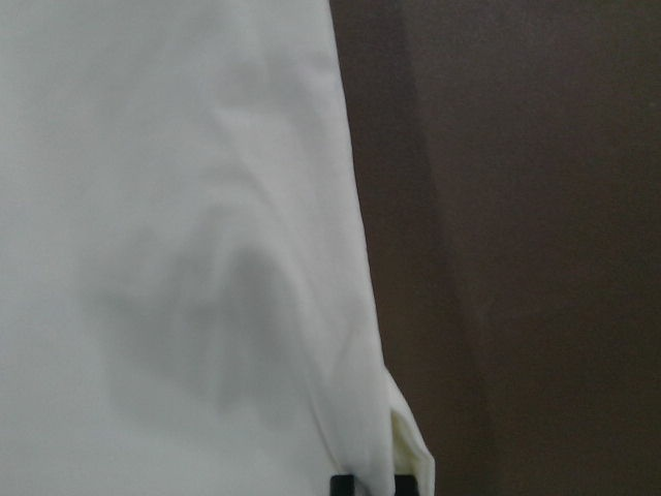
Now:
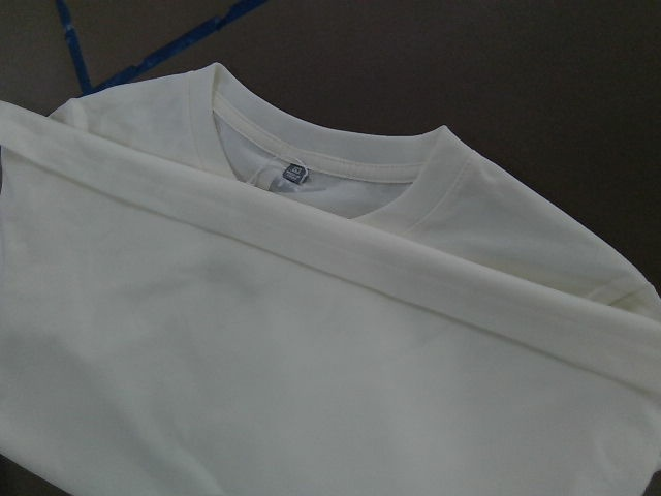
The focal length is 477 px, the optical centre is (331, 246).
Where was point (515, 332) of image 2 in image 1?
out of view
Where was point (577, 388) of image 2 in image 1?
out of view
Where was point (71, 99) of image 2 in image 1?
out of view
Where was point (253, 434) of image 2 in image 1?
out of view
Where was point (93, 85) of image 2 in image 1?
out of view
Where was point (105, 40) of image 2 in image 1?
out of view
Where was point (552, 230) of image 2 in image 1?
out of view
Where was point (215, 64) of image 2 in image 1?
out of view
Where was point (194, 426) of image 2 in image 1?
out of view
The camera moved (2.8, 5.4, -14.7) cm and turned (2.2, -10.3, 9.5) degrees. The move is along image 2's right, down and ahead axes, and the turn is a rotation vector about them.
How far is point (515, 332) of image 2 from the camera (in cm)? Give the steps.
In image 1: out of view, so can't triangulate
Estimated depth ≈ 26.8 cm
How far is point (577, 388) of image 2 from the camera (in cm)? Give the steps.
In image 1: out of view, so can't triangulate
Estimated depth ≈ 25.9 cm
